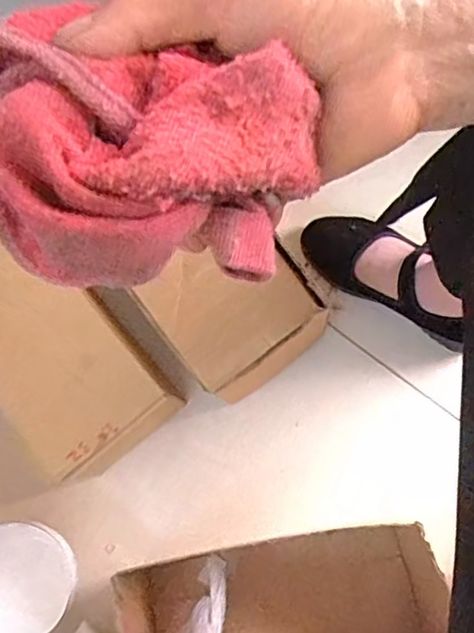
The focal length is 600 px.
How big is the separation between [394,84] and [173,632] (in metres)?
0.56

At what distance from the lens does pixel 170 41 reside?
19.5 centimetres

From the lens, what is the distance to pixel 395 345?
675 millimetres

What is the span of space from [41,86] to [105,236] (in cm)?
5.1

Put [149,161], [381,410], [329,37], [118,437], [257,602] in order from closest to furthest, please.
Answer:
[149,161] → [329,37] → [118,437] → [257,602] → [381,410]

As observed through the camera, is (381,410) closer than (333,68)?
No

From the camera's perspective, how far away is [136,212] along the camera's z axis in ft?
0.57

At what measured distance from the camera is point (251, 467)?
25.48 inches

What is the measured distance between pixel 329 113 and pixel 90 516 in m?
0.55

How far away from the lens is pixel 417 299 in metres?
0.62

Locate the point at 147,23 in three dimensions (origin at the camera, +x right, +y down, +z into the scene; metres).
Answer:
(-0.027, -0.087, 0.188)

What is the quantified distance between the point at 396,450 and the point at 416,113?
50.9 cm

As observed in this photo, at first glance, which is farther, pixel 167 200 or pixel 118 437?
pixel 118 437

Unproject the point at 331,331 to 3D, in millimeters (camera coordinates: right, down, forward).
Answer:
(105, 17, 666)

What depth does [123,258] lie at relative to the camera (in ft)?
0.59

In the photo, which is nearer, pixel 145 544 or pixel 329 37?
pixel 329 37

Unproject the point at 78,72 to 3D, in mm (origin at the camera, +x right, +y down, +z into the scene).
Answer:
(-46, -71, 185)

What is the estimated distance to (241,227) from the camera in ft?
0.64

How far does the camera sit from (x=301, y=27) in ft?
0.61

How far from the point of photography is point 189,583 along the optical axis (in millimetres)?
616

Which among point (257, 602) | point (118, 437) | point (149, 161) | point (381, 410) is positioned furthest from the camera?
point (381, 410)

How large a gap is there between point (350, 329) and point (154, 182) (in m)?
0.54

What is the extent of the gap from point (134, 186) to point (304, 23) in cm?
7.3
